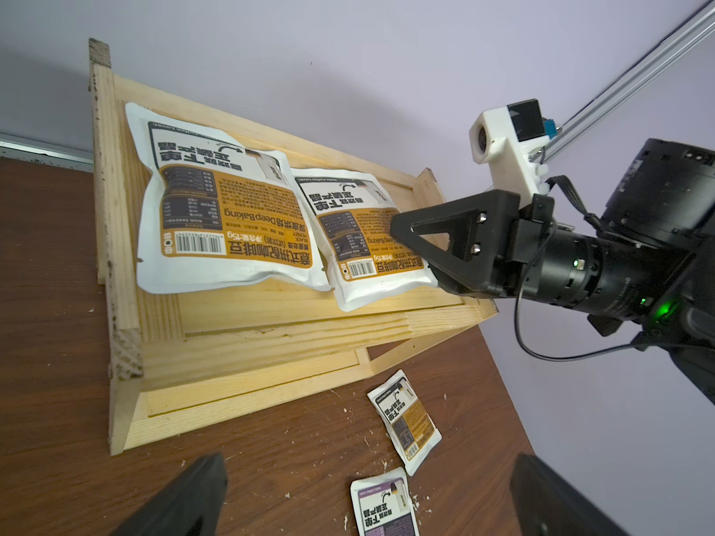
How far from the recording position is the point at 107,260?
12.7 centimetres

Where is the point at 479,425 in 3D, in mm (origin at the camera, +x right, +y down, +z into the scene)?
(231, 279, 548)

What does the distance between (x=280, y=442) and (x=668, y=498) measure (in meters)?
0.674

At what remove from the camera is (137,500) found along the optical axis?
0.253 m

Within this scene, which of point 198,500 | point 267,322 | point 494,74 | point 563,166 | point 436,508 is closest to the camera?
point 198,500

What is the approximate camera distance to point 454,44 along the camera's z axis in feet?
1.360

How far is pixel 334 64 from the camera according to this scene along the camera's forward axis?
0.391 meters

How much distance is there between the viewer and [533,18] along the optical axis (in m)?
0.415

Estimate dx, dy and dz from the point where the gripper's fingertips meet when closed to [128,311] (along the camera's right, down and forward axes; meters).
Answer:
(-0.093, -0.040, 0.029)

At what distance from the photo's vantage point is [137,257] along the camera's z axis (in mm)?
133

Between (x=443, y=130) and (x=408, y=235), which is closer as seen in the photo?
(x=408, y=235)

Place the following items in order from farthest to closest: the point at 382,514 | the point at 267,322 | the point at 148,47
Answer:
1. the point at 382,514
2. the point at 148,47
3. the point at 267,322

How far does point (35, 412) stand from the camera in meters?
0.247

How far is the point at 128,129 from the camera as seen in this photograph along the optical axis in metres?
0.166

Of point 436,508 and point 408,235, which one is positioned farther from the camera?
point 436,508

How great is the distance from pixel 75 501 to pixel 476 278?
353 millimetres

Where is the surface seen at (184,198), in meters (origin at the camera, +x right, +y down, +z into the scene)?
(-0.086, -0.032, 0.154)

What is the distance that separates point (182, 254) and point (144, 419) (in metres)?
0.212

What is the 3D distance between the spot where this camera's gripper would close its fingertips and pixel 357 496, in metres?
0.331

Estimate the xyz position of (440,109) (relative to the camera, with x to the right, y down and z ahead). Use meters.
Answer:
(0.135, -0.237, 0.500)

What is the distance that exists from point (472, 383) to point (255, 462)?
1.453 ft

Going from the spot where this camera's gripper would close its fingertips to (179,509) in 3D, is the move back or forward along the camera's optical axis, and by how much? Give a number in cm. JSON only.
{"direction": "back", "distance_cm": 1.8}

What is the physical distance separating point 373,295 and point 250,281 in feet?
0.276

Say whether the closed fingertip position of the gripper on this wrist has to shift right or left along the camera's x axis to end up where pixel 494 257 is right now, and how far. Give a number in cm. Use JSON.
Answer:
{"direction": "right", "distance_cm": 8.9}

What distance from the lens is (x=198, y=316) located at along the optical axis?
0.493 feet

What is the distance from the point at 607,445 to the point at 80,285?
85.7cm

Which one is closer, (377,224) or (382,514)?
(377,224)
